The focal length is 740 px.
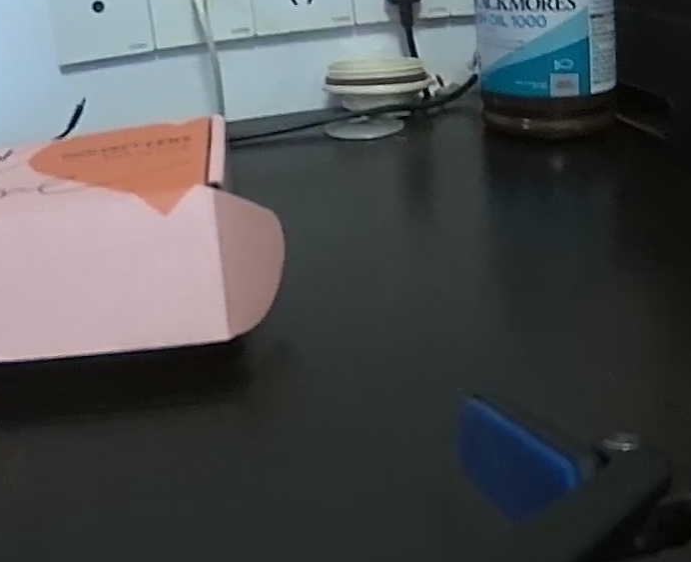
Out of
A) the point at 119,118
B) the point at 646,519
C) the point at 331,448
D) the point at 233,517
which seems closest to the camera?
the point at 646,519

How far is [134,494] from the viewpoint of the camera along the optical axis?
7.77 inches

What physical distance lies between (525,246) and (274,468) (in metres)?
0.17

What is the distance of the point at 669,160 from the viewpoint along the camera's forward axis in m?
0.42

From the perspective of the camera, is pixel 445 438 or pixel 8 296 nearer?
pixel 445 438

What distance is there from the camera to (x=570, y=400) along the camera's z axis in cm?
22.5

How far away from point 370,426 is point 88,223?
121 millimetres

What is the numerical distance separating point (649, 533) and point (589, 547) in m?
0.02

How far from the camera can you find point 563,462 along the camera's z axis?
0.10 metres

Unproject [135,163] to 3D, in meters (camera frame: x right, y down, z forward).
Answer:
(-0.085, -0.048, 0.290)

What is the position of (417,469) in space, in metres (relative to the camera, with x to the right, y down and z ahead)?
(0.021, 0.052, 0.203)

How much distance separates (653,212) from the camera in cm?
35.1

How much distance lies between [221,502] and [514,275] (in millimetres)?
165

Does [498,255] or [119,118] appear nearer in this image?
[498,255]

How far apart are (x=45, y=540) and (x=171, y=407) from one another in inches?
2.68

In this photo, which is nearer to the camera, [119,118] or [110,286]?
[110,286]

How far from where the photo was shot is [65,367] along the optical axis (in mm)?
260

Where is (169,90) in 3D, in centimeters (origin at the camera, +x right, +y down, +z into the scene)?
(-14.5, -15.8, 58.9)

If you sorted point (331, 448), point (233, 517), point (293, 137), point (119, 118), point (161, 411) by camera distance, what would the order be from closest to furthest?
point (233, 517) < point (331, 448) < point (161, 411) < point (293, 137) < point (119, 118)

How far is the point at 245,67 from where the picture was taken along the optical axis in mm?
591

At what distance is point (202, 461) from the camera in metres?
0.21

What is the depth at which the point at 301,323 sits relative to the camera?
0.28m

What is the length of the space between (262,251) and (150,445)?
89 mm
